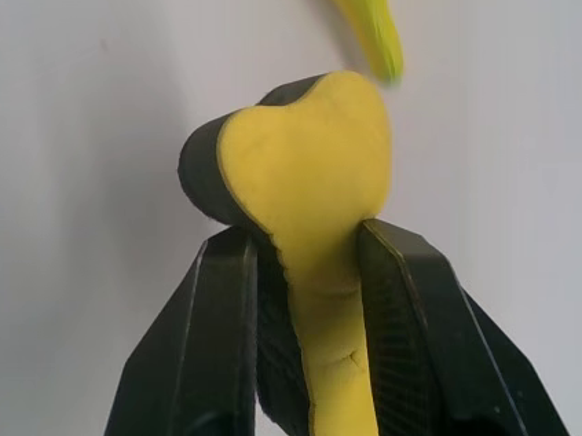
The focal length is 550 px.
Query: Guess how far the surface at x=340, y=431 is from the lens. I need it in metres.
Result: 0.101
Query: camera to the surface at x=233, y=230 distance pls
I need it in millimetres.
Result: 89
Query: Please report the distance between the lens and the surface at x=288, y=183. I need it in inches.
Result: 3.4
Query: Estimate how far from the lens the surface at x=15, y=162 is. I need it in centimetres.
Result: 14.3
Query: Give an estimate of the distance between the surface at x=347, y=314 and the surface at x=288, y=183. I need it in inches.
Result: 1.0
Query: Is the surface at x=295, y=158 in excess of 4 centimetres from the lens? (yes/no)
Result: yes
